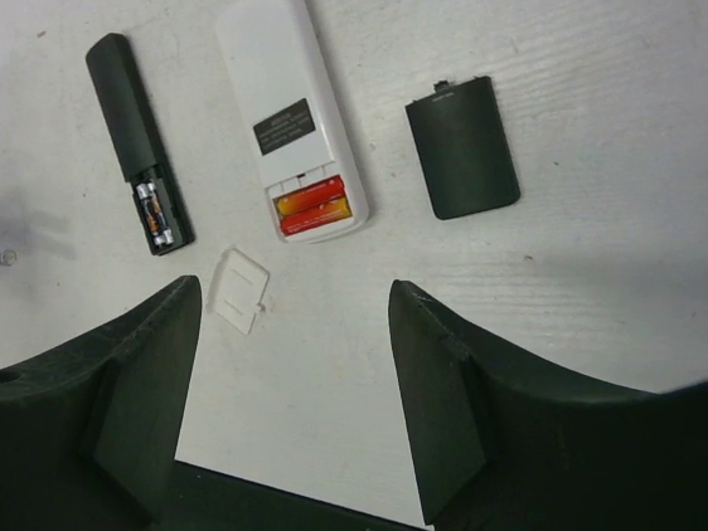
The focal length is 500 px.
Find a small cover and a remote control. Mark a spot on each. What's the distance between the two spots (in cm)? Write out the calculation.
Small cover: at (238, 290), depth ~ 31.0 cm
Remote control: at (126, 103), depth ~ 32.5 cm
Difference in the image plane ~ 14.3 cm
Depth difference = 32.5 - 31.0 = 1.5 cm
Distance = sqrt(difference in the image plane**2 + depth difference**2) = sqrt(14.3**2 + 1.5**2) = 14.4 cm
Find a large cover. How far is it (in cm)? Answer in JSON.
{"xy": [462, 149], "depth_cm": 21.3}
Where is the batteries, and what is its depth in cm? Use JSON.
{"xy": [155, 209], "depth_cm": 32.6}
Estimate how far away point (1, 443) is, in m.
0.051
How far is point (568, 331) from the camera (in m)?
0.207
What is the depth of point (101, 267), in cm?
39.2
